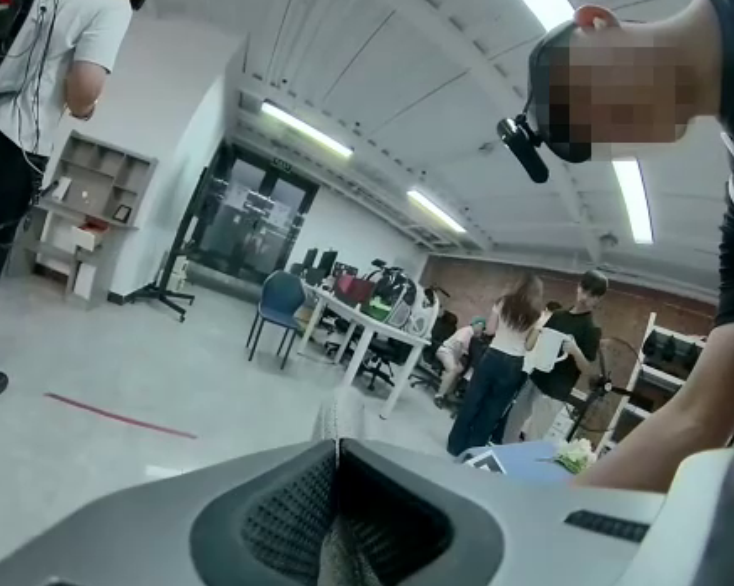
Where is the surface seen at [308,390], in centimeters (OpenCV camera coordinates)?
(-49.4, 83.3, 202.8)

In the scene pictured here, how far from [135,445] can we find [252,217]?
4804 millimetres

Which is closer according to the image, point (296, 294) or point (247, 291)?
point (296, 294)

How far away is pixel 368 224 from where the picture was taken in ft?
18.190

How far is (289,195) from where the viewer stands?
4987mm

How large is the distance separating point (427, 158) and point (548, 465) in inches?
145.48

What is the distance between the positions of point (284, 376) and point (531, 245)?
471.9 centimetres

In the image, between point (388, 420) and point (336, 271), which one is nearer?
point (388, 420)

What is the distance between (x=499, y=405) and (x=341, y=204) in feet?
15.463

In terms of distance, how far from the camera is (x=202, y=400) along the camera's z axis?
1215 mm

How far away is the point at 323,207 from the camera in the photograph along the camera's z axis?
5168mm

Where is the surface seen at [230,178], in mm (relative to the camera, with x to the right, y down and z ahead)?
(-2633, -2330, 4451)

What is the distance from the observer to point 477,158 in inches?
116.32

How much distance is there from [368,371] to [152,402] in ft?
8.119

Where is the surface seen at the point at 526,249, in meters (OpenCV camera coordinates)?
(3.073, -0.874, 4.576)

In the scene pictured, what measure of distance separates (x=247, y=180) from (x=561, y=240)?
575.3 cm

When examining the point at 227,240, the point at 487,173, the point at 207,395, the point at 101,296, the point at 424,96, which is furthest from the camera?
the point at 227,240

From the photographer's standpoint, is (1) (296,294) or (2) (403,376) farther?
(1) (296,294)

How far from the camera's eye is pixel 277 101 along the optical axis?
2.825 m

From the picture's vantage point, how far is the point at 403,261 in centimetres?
593.5

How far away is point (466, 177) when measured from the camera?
3445mm

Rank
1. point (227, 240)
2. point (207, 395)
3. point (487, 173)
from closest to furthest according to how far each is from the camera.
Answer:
point (207, 395) < point (487, 173) < point (227, 240)

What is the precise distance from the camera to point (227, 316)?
306.3 centimetres
